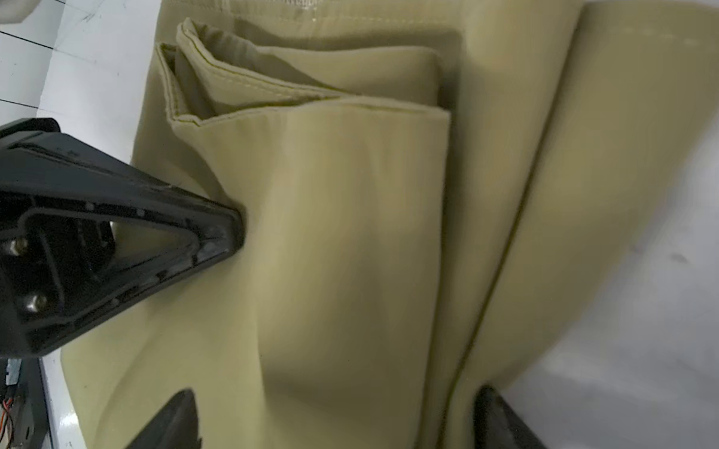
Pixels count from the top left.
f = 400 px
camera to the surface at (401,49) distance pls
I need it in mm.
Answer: Approx. 105 millimetres.
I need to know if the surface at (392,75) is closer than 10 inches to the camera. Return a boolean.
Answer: True
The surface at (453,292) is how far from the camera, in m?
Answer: Approx. 0.097 metres.
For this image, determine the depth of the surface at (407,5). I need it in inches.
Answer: Approx. 4.4 inches.
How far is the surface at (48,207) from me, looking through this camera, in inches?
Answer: Approx. 4.8 inches.
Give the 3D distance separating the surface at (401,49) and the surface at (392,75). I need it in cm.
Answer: Approx. 0.7 centimetres.
